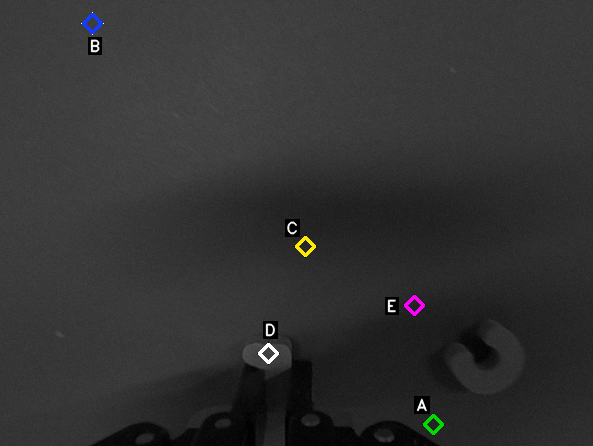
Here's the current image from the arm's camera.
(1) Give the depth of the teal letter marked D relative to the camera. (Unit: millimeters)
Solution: I'd say 150mm.
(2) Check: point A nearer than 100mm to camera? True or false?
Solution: False.
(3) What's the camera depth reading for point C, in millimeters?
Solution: I'd say 151mm.
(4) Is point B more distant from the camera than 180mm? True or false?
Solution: False.
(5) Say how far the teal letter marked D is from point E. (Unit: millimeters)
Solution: Roughly 53mm.
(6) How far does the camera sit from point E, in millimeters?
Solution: Around 155mm.
